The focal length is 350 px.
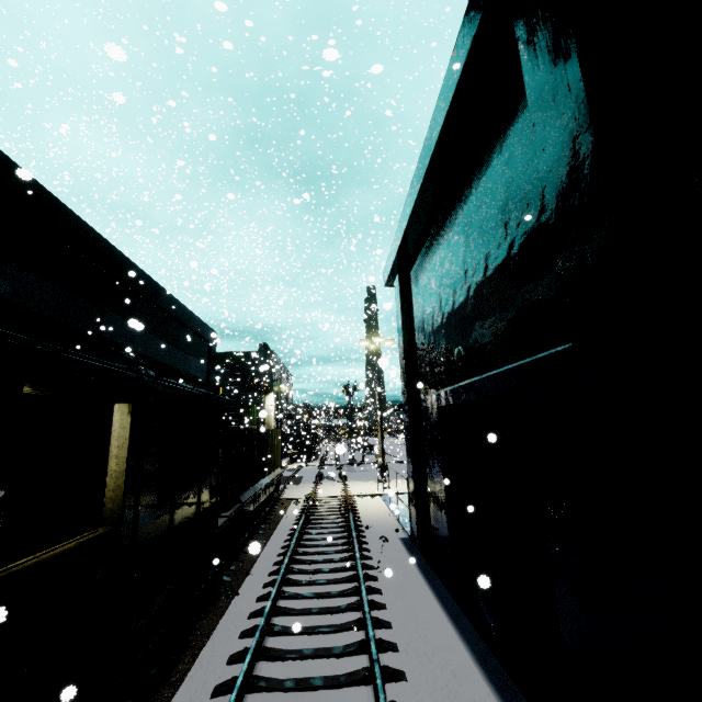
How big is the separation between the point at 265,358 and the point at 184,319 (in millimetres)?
29253

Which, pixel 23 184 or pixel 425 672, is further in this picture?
pixel 23 184

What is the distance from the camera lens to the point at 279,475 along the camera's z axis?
2095 centimetres

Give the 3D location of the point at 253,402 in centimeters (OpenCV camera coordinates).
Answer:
(-1299, 683, 4697)

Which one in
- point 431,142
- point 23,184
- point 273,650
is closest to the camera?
point 273,650

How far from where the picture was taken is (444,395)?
33.3ft

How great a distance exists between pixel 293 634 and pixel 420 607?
2.98 m

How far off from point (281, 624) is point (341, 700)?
2560 millimetres

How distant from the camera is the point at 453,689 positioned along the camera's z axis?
18.0ft

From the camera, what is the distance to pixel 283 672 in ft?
19.2

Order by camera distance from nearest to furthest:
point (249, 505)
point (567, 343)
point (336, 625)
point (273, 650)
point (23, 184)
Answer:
point (567, 343) < point (273, 650) < point (336, 625) < point (23, 184) < point (249, 505)

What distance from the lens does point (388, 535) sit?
13.5 m

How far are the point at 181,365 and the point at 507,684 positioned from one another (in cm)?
1873

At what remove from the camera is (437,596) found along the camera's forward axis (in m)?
8.55

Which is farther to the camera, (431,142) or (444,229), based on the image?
(444,229)

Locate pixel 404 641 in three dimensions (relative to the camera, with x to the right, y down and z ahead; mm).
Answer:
(1006, 5489, 6641)

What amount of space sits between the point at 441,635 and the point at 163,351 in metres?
16.2

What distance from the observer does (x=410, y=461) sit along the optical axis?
41.3 ft

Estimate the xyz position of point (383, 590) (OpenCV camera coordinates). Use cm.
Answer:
(81, 597, 874)

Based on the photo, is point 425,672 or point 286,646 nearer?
point 425,672

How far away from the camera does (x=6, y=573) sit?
6125 millimetres

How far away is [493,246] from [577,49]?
11.1ft

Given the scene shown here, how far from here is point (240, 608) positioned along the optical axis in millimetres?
8203
